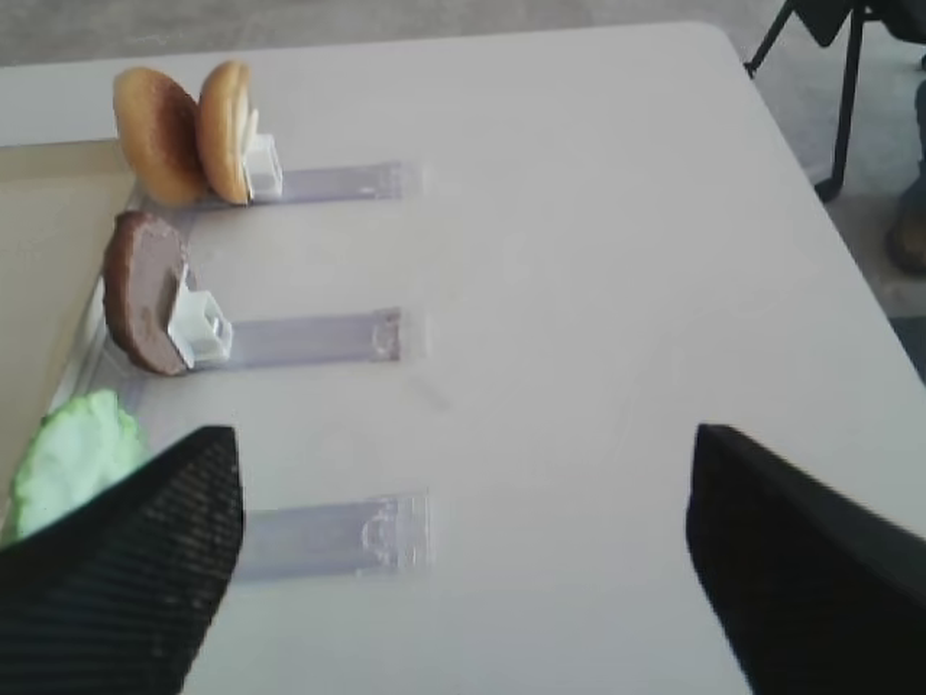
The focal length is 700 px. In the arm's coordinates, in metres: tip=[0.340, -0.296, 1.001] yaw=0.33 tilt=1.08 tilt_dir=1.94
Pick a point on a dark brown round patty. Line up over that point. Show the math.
Dark brown round patty: pixel (146, 252)
Spot straight below the gripper: below the picture
Offset right in the picture ≈ -0.172 m
Offset up in the picture ≈ 0.205 m
Picture right, in the arm's axes = (cos(yaw), sin(yaw)) = (cos(0.33), sin(0.33)) = (0.946, 0.324)
Picture up, in the arm's axes = (-sin(yaw), cos(yaw)) = (-0.324, 0.946)
Move = offset right × picture right + offset up × picture up = -0.172 × (0.946, 0.324) + 0.205 × (-0.324, 0.946) = (-0.229, 0.138) m
Goal = tip + move = (0.340, -0.296) + (-0.229, 0.138) = (0.111, -0.158) m
Distance to move = √((-0.229)² + 0.138²) = 0.267 m
Lined up before the move (within 0.02 m)? 0.267 ≥ 0.02, so no
